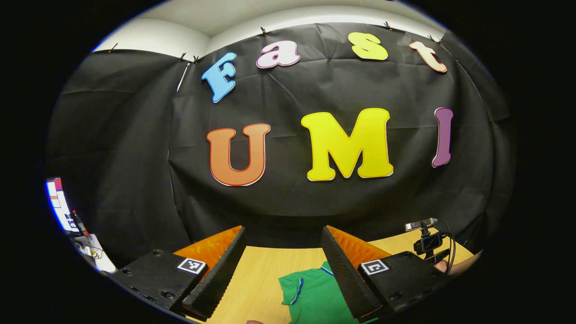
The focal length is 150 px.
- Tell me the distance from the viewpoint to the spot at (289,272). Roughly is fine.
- 33 cm
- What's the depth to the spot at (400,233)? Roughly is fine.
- 38 cm
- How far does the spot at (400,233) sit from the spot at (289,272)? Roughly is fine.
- 46 cm
